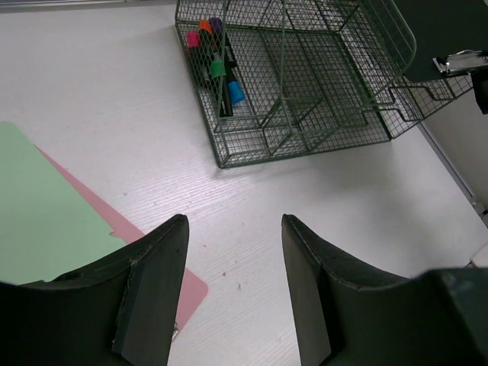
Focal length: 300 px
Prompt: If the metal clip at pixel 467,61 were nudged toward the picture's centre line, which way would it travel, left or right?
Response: Left

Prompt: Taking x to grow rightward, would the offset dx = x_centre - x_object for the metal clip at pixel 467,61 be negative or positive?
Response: Negative

